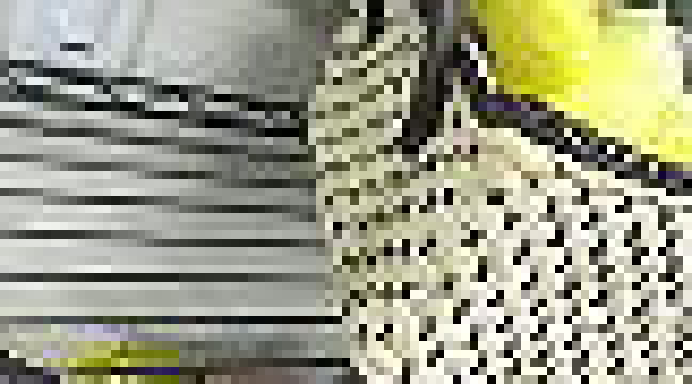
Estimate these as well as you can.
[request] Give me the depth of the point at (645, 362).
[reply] roughly 43.0 centimetres
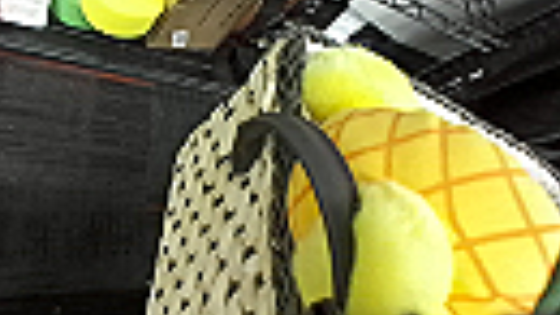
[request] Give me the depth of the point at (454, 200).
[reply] roughly 10.9 centimetres
